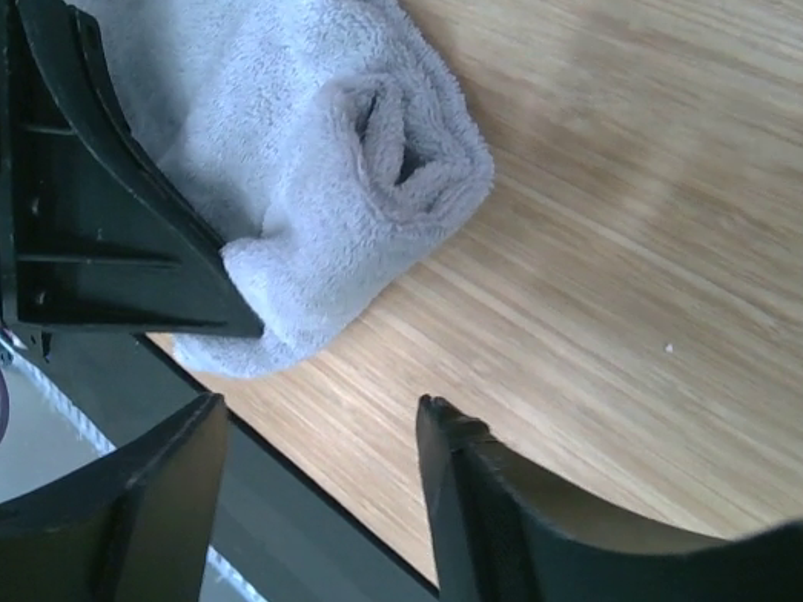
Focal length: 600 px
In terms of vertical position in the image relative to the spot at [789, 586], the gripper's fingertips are further up.
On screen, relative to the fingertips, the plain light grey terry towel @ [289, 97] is higher.
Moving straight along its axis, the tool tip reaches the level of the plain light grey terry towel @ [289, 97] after 8.5 centimeters.
